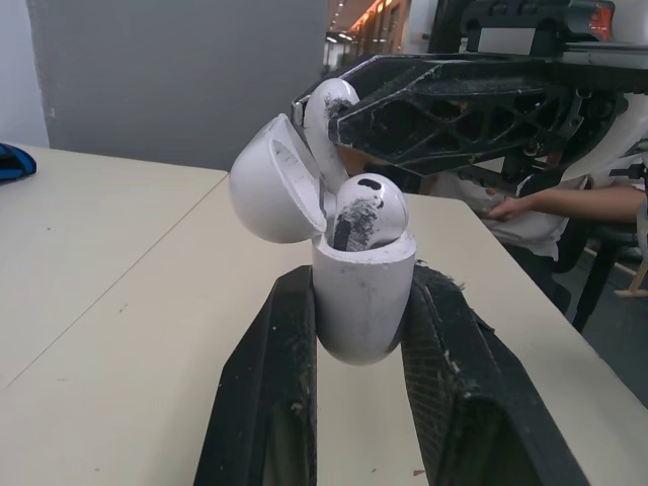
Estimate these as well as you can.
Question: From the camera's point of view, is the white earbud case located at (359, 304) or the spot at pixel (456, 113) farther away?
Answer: The spot at pixel (456, 113)

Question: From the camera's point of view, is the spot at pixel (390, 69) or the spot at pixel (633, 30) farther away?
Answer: The spot at pixel (633, 30)

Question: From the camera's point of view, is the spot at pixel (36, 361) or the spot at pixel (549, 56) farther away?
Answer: The spot at pixel (36, 361)

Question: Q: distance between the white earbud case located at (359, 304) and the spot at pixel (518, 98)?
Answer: 3.1 in

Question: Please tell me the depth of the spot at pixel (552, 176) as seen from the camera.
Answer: 5.0 in

